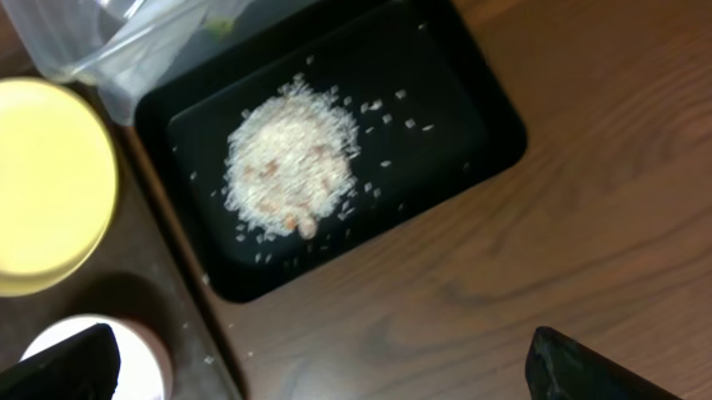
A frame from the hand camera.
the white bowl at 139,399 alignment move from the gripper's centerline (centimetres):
15 left / 22 down
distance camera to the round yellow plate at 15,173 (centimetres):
37
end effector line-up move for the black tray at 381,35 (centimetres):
5 right / 6 up
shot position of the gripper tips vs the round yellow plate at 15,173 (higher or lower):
lower
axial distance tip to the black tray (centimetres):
32
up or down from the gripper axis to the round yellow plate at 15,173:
down
